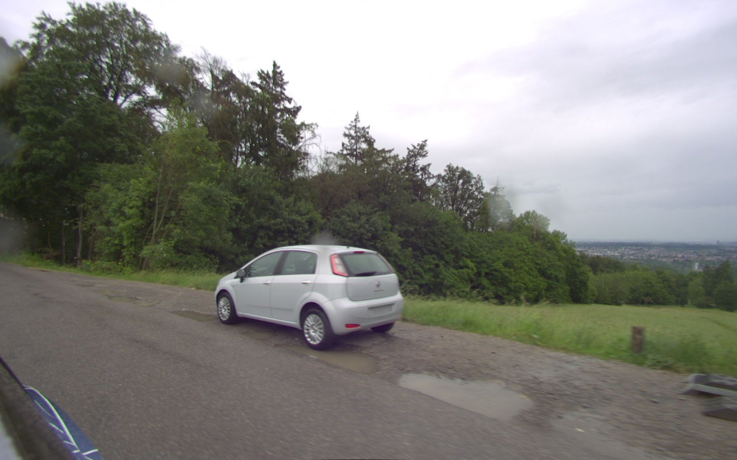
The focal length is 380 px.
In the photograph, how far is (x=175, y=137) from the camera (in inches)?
94.5

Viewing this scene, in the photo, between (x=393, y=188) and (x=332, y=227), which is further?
(x=393, y=188)

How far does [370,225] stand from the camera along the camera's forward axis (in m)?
43.4

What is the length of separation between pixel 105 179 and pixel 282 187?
61.7 feet

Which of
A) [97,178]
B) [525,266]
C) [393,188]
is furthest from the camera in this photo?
[525,266]

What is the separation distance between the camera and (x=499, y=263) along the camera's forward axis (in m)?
61.9

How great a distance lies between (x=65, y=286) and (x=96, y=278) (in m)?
3.90

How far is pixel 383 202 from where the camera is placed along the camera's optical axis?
48951 millimetres

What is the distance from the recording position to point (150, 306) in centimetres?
2499

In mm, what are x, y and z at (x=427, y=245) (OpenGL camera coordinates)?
(8704, -2167, -51931)

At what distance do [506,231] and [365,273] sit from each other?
247ft

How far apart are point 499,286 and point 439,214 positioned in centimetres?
1828

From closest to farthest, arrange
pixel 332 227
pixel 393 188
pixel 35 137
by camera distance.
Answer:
pixel 35 137
pixel 332 227
pixel 393 188

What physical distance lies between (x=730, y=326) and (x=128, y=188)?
7283 cm

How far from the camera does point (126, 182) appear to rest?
25.7 meters

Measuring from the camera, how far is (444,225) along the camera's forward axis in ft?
181

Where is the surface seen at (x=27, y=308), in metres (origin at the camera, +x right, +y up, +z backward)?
(-7.18, -1.65, -8.20)

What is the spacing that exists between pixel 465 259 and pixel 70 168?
47.9 m

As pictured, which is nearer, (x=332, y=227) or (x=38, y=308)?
(x=38, y=308)

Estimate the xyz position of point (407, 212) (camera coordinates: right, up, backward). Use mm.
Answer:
(6080, 2077, -51613)

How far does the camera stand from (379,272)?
19.3ft

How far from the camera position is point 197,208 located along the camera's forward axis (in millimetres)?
20930

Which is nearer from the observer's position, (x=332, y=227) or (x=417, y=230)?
(x=332, y=227)
